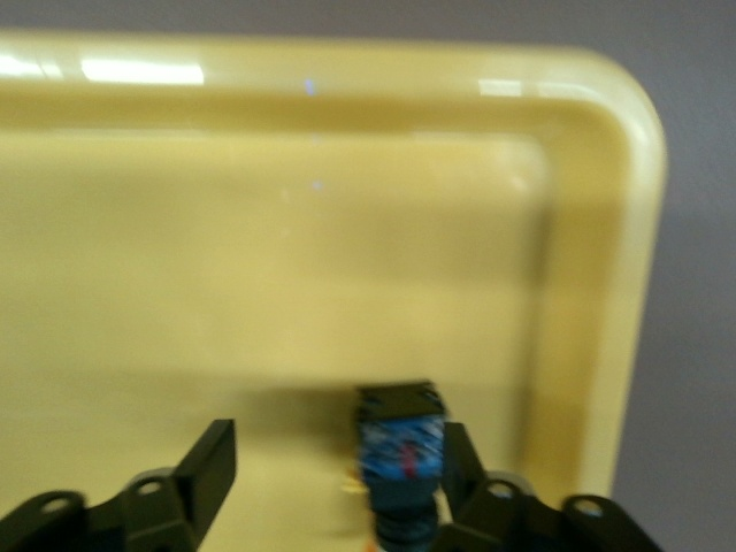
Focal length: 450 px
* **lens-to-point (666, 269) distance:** 7.3 inches
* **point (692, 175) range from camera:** 6.9 inches
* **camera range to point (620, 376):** 6.8 inches
